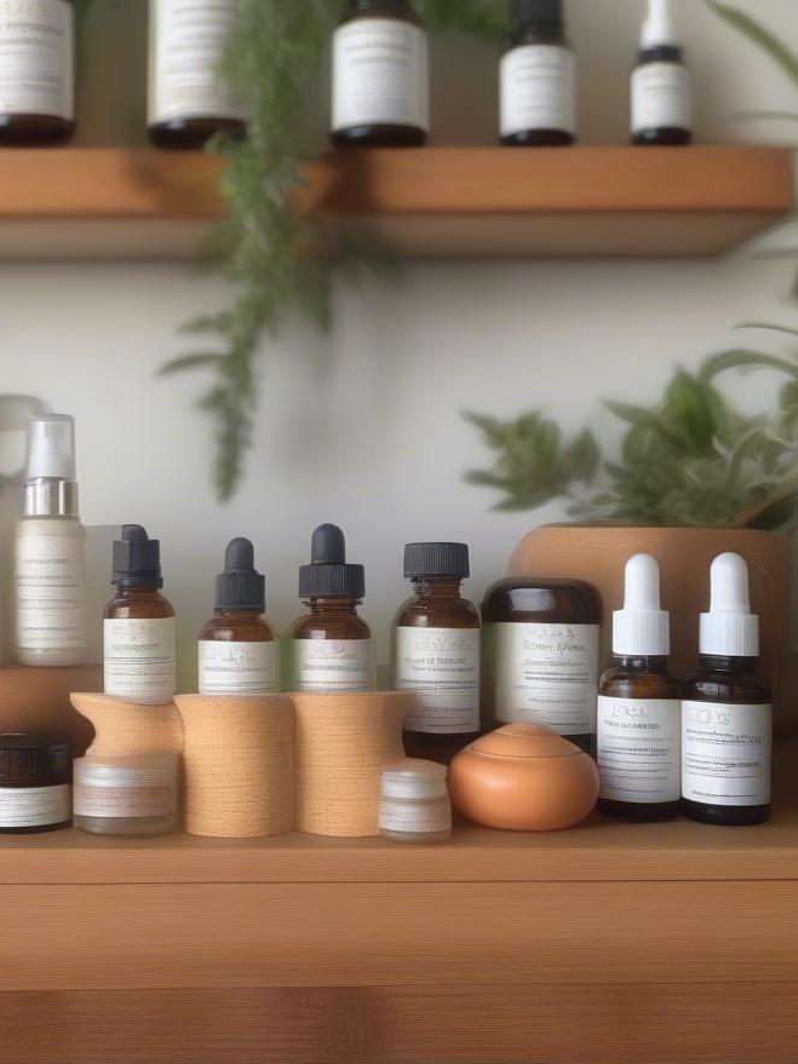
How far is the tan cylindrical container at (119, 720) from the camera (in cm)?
59.4
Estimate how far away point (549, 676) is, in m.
0.626
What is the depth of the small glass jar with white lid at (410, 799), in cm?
56.0
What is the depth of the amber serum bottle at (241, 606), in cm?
62.4
